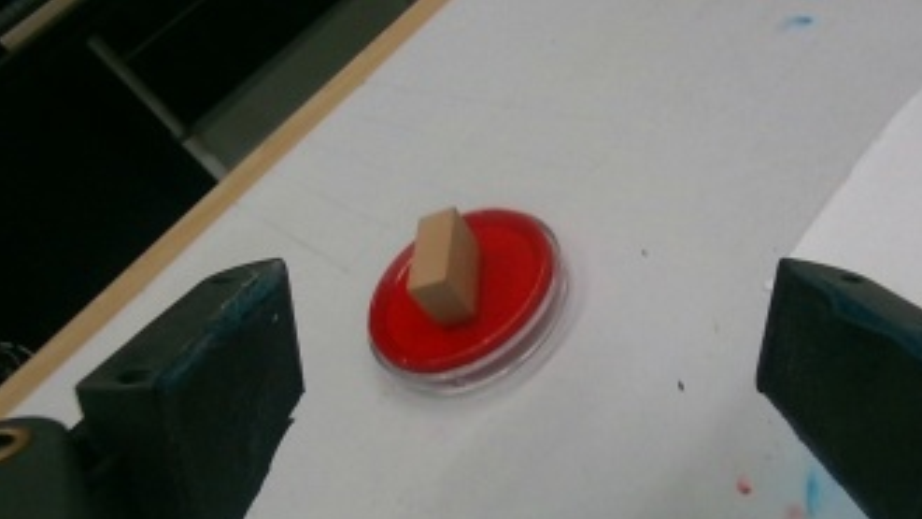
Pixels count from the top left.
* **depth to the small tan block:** 200 millimetres
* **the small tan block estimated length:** 41 millimetres
